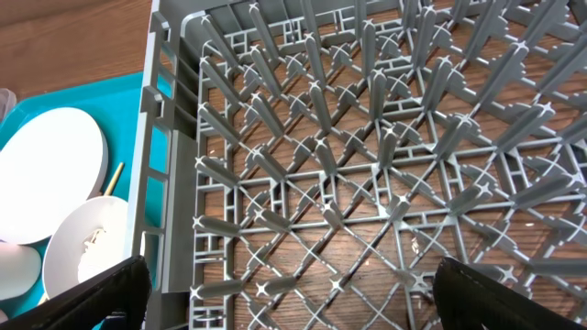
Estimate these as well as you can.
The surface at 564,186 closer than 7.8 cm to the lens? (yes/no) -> No
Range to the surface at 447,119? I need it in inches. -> 11.4 in
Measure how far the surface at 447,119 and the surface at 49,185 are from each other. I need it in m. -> 0.496 m
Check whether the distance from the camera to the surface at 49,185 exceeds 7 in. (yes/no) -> Yes
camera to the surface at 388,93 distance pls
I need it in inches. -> 12.6 in
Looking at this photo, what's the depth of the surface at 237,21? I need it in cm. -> 37.7 cm
